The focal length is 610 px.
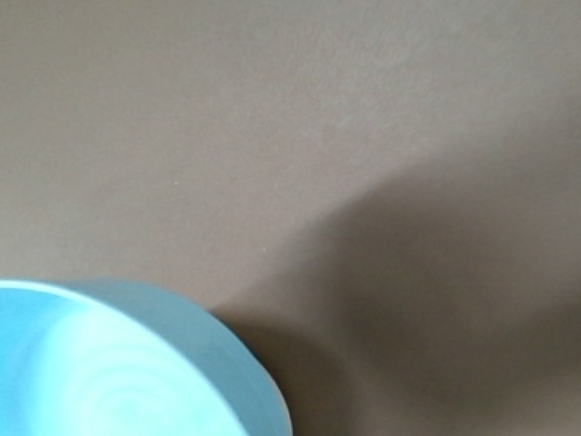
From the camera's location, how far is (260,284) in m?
0.289

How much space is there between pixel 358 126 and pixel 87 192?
152 millimetres

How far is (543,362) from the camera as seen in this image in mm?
238

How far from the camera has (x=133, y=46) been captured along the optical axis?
29.1cm

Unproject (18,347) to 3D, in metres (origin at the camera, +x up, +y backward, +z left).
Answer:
(-0.037, -0.175, 0.078)

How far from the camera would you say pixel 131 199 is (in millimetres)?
311

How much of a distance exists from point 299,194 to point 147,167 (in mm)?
81

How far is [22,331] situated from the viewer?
0.566 ft

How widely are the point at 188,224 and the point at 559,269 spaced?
16.9cm

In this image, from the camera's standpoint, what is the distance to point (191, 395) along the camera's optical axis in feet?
0.568

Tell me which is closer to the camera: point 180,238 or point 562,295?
point 562,295

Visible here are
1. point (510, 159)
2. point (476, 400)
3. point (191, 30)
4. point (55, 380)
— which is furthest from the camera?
point (191, 30)

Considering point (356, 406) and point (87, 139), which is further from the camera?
point (87, 139)

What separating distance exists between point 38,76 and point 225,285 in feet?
0.465

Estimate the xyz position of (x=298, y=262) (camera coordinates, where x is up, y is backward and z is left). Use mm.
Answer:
(-20, -278, -4)

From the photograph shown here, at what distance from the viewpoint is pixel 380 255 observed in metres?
0.260

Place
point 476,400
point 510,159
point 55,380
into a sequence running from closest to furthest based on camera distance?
point 55,380 < point 510,159 < point 476,400

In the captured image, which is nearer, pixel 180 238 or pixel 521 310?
pixel 521 310

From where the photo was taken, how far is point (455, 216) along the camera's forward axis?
242 millimetres

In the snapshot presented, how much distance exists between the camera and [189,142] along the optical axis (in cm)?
28.9

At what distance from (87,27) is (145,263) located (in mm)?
116

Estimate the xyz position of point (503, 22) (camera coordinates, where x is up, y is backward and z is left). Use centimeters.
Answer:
(7.0, -22.0, -7.6)

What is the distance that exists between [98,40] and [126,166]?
0.059 metres
